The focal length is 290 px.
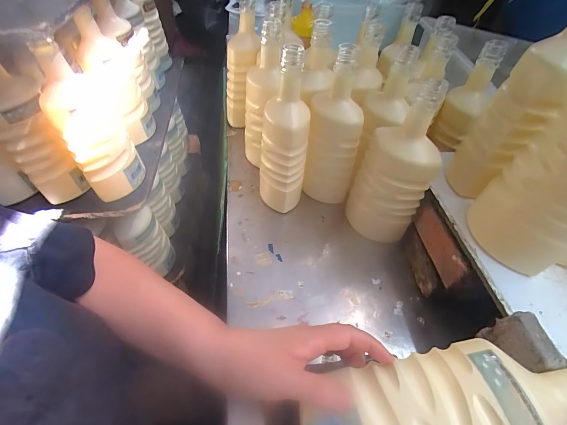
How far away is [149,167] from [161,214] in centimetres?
16.9

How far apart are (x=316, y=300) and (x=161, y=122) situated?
538mm

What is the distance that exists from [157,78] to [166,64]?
137 millimetres

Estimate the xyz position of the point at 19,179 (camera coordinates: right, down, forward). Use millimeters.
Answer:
(-417, -51, 453)

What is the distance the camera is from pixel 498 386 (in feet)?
0.69

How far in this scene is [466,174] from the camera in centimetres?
39.4

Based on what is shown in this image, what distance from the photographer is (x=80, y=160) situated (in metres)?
0.42

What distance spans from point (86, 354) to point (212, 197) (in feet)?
2.83

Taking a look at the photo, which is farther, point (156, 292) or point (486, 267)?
point (486, 267)

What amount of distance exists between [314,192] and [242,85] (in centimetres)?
27.0

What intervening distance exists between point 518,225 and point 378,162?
175 mm

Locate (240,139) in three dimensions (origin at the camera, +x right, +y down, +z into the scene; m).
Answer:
(-0.099, -0.170, 0.666)

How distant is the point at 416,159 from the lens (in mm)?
374

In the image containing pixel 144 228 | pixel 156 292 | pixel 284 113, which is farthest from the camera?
pixel 144 228

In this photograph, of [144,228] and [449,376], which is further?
[144,228]

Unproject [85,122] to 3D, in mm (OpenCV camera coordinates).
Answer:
(-291, -132, 421)

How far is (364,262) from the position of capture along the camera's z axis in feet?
1.55

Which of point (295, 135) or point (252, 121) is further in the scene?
point (252, 121)

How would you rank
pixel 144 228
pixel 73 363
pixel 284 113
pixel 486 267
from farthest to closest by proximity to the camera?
1. pixel 144 228
2. pixel 284 113
3. pixel 486 267
4. pixel 73 363

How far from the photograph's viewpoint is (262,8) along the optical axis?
3.537 feet

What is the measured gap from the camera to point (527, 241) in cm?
30.1

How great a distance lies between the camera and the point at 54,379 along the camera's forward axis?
0.20 m

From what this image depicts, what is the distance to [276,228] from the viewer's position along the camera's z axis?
504mm
